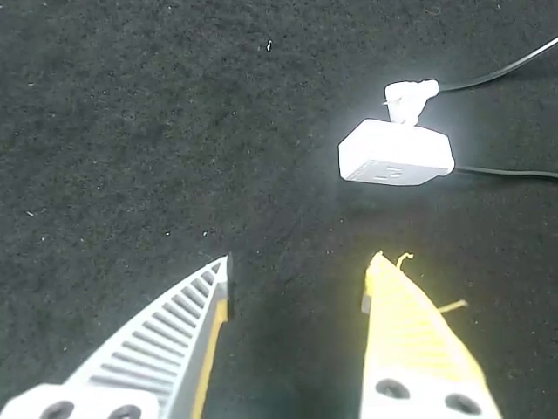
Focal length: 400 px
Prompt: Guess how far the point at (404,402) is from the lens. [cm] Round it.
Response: 7 centimetres

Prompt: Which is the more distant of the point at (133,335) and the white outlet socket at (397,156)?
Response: The white outlet socket at (397,156)

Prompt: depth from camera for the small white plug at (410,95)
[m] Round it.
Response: 0.21 metres

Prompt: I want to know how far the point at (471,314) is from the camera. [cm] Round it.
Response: 20 centimetres

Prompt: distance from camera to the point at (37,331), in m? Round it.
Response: 0.16 metres

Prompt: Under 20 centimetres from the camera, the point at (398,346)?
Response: Yes

